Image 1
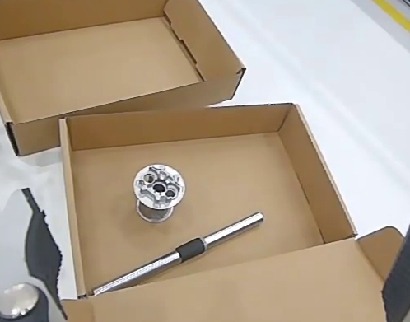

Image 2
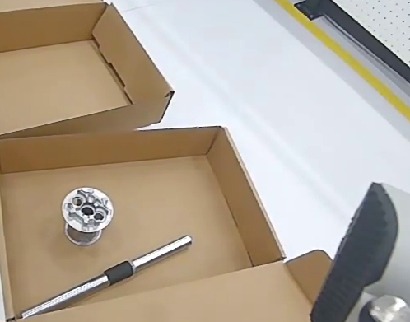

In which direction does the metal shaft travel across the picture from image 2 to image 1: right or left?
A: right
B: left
A
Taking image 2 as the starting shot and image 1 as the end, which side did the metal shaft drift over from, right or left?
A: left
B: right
A
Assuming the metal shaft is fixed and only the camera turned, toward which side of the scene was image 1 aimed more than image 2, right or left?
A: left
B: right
A
